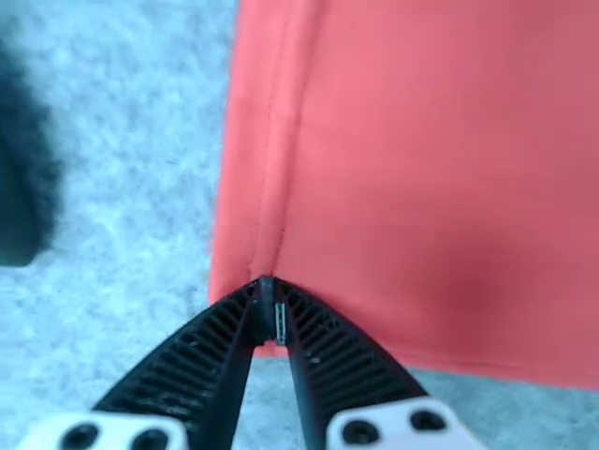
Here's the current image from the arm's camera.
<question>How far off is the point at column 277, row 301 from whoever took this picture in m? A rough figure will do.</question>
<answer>0.12</answer>
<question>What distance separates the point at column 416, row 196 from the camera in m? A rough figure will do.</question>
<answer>0.12</answer>
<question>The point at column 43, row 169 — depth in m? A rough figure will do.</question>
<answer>0.11</answer>
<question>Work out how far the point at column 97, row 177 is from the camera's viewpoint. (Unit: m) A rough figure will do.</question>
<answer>0.11</answer>
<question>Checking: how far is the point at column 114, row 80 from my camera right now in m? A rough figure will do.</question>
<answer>0.10</answer>
